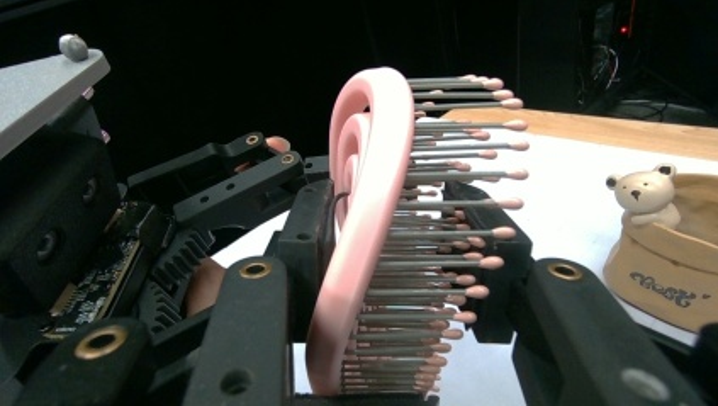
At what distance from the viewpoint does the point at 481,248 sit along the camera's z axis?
83mm

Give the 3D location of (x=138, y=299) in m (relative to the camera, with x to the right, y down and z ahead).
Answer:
(-0.066, 0.029, 0.110)

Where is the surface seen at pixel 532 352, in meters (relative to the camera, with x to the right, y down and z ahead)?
(0.034, 0.029, 0.072)

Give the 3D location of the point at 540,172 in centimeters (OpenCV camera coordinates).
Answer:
(20.2, -3.4, 40.8)

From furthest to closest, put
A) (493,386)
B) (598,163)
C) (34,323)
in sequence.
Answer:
1. (598,163)
2. (493,386)
3. (34,323)

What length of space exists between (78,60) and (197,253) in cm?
6.6

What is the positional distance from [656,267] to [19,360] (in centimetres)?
29.8

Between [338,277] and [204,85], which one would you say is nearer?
[338,277]

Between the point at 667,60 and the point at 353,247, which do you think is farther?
the point at 667,60

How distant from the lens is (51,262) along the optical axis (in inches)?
3.84

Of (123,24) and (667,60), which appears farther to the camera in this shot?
(667,60)

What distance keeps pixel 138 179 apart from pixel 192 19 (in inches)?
38.44

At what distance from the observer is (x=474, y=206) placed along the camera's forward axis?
0.290ft

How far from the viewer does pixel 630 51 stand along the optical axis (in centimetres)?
166.5

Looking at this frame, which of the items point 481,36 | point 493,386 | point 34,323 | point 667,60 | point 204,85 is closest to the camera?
point 34,323

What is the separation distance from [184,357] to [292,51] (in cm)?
120.1

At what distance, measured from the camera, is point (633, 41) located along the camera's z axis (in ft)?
5.411

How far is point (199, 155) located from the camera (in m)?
0.138

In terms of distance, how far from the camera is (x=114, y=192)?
0.119m

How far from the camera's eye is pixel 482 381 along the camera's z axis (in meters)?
0.247

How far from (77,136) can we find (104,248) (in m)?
0.034

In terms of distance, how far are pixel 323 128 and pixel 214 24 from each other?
47.1 cm

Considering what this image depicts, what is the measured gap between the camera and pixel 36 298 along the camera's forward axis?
96 millimetres
